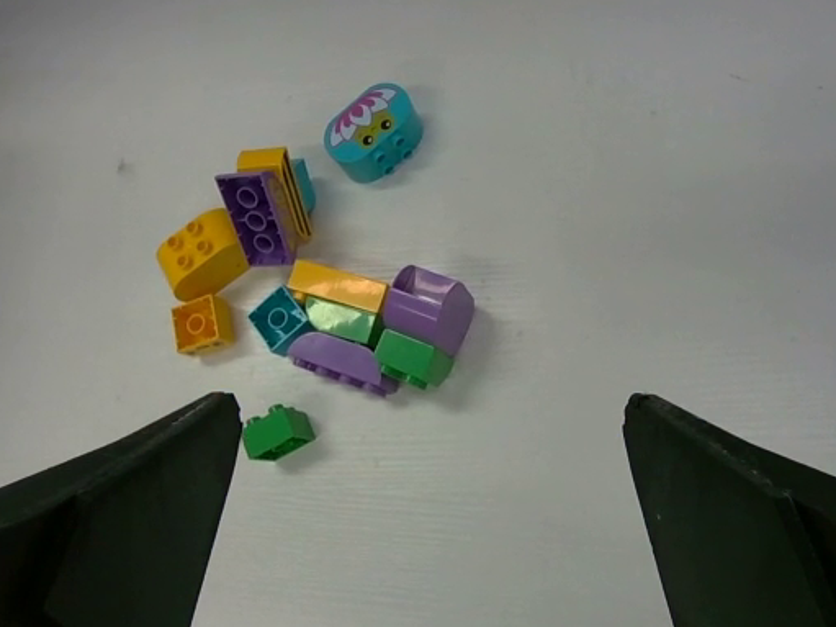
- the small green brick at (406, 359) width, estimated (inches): 0.9
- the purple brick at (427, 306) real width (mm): 36
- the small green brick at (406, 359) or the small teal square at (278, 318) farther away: small teal square
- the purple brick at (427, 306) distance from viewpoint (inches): 13.3
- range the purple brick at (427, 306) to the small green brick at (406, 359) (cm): 3.3
